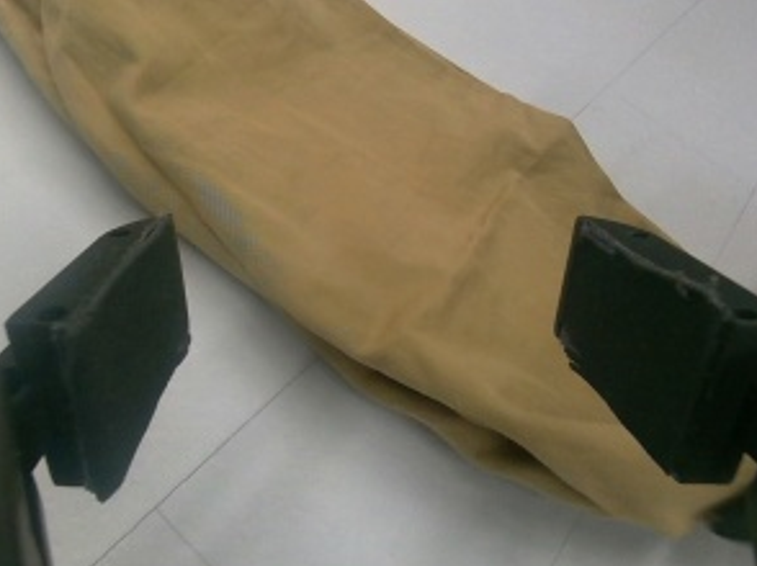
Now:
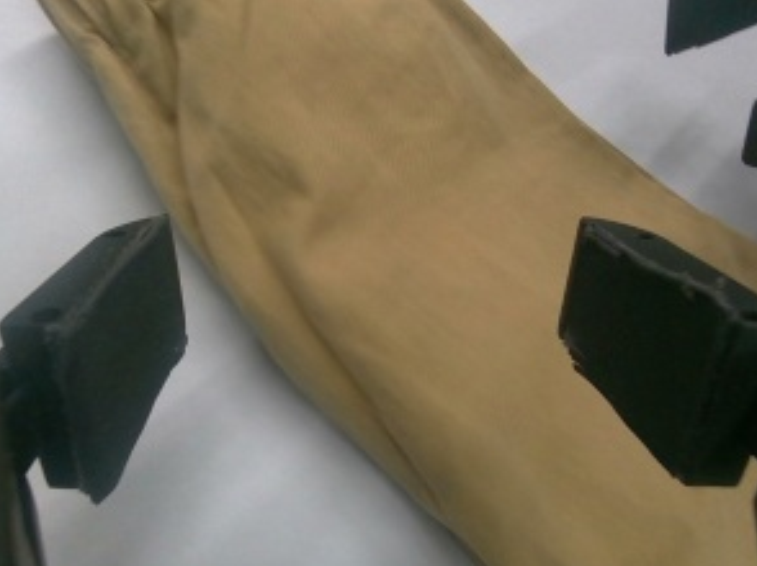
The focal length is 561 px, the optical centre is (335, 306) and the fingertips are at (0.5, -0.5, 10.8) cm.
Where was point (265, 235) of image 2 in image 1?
[108, 94]
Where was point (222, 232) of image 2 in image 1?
[77, 97]
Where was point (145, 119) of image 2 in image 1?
[19, 27]
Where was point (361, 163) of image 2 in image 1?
[187, 46]
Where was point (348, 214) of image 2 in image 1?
[177, 81]
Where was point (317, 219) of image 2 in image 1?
[146, 80]
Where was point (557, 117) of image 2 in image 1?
[379, 28]
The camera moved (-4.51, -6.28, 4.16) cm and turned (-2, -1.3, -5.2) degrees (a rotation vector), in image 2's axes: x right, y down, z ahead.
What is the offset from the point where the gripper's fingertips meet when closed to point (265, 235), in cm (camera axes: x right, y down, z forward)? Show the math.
Same point in image 1: (108, 94)
Lens distortion: small
Corrected for the turn = (108, 94) rotated by (2, 1.3, 5.2) degrees = (141, 54)
Shift in y = 54 − 235 = -181 px
Pixels from centre = 54 − 306 = -252 px
Depth = (focal length × move down − pixels from centre × move ahead) ÷ shift = (561 × (-6.28) − (-252) × 4.16) ÷ (-181) = (-3523.08 − (-1048.32)) ÷ (-181) = -2474.76 ÷ (-181) = 13.7 cm
Right of the camera = (x − centre x) × depth ÷ focal length = (265 − 335) × 13.7 ÷ 561 = -1.7 cm
Down from the camera = (y − centre y) × depth ÷ focal length = (235 − 306) × 13.7 ÷ 561 = -1.7 cm
Offset = (right, down, depth) − fingertips = (-1.7, -1.7, 13.7) − (0.5, -0.5, 10.8) = (-2.2, -1.2, 2.9) cm
Between the fingers? no
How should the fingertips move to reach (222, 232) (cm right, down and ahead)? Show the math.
Same point in image 1: (77, 97)
Lens distortion: small
Corrected for the turn = (77, 97) rotated by (2, 1.3, 5.2) degrees = (110, 54)
Shift in y = 54 − 232 = -178 px
Pixels from centre = 54 − 306 = -252 px
Depth = (focal length × move down − pixels from centre × move ahead) ÷ shift = (561 × (-6.28) − (-252) × 4.16) ÷ (-178) = (-3523.08 − (-1048.32)) ÷ (-178) = -2474.76 ÷ (-178) = 13.9 cm
Right of the camera = (x − centre x) × depth ÷ focal length = (222 − 335) × 13.9 ÷ 561 = -2.8 cm
Down from the camera = (y − centre y) × depth ÷ focal length = (232 − 306) × 13.9 ÷ 561 = -1.8 cm
Offset = (right, down, depth) − fingertips = (-2.8, -1.8, 13.9) − (0.5, -0.5, 10.8) = (-3.3, -1.3, 3.1) cm
Between the fingers? no
